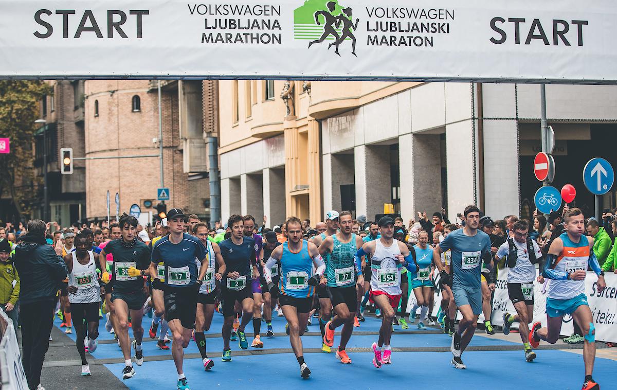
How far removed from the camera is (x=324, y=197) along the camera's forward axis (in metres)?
32.7

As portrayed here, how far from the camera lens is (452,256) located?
11.6 metres

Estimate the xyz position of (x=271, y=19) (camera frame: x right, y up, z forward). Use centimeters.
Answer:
(-48, 228, 1093)

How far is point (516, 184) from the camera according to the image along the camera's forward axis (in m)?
22.5

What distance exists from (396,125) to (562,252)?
53.9 feet

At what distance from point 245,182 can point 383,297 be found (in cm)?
3321

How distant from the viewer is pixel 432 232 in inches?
766

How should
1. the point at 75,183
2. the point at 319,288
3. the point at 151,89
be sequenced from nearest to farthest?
the point at 319,288
the point at 151,89
the point at 75,183

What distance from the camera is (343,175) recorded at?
3212 centimetres

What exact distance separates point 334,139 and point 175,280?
21481 millimetres

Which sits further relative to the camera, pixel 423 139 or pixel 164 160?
pixel 164 160

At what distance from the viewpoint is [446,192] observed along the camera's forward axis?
2662 centimetres

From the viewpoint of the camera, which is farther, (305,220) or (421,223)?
(305,220)

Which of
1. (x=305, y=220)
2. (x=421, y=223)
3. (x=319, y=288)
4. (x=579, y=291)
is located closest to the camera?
(x=579, y=291)

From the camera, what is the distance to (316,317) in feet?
61.6

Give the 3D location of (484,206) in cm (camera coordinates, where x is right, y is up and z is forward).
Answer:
(462, -29, 2214)

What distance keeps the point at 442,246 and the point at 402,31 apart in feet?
9.86

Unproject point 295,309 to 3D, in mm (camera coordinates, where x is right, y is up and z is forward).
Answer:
(-172, -1561, 11492)

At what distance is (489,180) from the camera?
876 inches

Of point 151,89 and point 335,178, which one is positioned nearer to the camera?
point 335,178

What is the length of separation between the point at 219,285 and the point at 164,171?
46.7 metres

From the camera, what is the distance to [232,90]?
44.7m

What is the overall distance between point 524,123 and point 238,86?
23149mm
